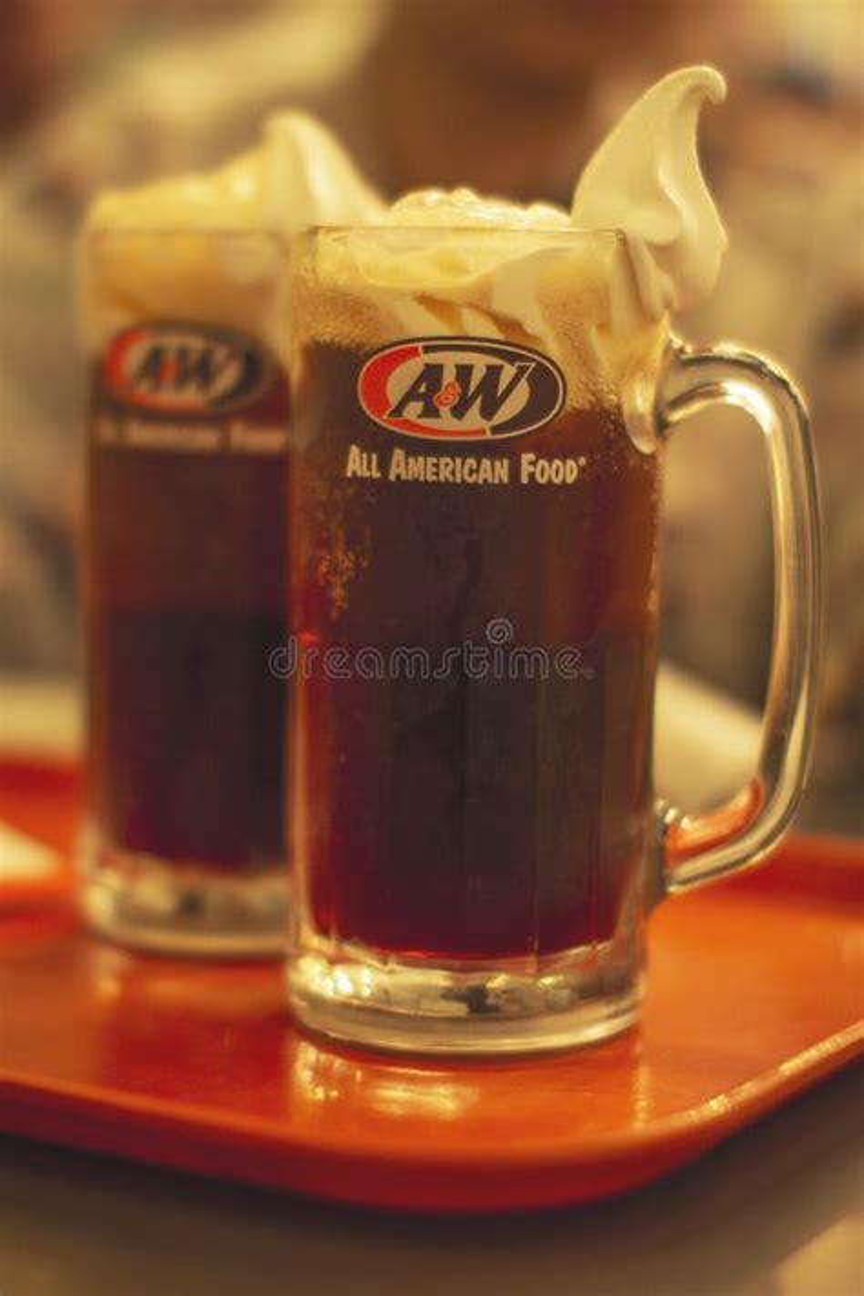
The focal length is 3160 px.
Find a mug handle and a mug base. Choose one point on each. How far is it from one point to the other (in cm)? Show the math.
Mug handle: at (792, 617), depth ≈ 63.4 cm
Mug base: at (463, 999), depth ≈ 62.1 cm
Difference in the image plane ≈ 10.0 cm
Depth difference = 63.4 − 62.1 = 1.3 cm
Straight-line distance = √(difference in the image plane² + depth difference²) = √(10.0² + 1.3²) = 10.1 cm
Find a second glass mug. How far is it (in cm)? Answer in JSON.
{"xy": [504, 637], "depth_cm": 60.9}
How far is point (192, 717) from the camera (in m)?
0.713
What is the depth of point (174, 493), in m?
0.704
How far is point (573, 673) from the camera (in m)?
0.618
